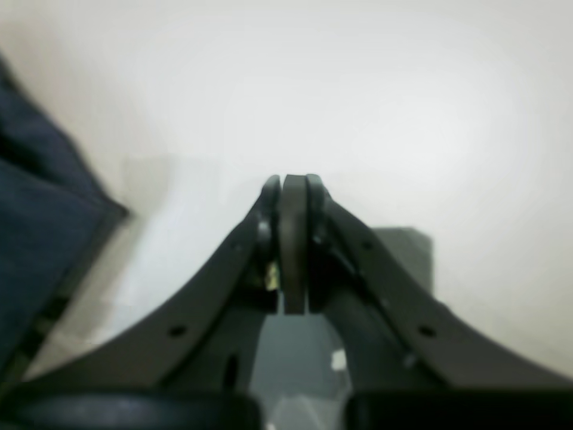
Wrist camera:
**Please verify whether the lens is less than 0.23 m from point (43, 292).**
yes

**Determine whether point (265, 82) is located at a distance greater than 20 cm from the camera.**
no

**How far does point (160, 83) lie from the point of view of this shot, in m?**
Roughly 0.143 m.

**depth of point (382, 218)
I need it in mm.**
I'd say 113 mm.

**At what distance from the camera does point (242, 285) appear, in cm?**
Maybe 7.4 cm.

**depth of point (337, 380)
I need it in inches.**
Looks like 4.8 in.

